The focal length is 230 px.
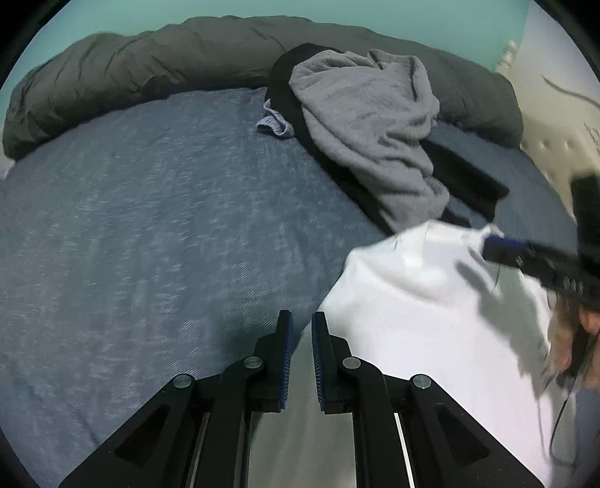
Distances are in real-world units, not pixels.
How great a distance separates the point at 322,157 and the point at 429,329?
0.717ft

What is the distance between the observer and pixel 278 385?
0.226 feet

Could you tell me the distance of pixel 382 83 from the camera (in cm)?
26.6

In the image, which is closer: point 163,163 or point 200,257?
point 200,257

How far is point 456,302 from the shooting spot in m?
0.17

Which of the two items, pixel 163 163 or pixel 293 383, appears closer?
pixel 293 383

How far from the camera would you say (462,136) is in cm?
50.4

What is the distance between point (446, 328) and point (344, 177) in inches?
7.30

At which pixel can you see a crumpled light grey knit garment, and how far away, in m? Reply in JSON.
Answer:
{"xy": [371, 124], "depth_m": 0.240}

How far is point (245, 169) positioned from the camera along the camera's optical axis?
0.24 meters

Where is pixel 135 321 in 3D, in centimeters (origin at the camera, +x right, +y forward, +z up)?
(-12.4, 13.6, -4.9)

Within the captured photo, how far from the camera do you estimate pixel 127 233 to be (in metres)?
0.17

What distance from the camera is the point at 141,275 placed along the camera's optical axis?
0.16m

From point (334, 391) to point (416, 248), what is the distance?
16.1 cm

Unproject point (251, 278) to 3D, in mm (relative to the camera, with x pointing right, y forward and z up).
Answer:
(-37, 170, -17)

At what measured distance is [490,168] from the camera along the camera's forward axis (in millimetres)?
428

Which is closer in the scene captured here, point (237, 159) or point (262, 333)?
point (262, 333)

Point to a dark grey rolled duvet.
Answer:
[150,64]

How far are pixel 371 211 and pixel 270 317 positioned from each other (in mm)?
146
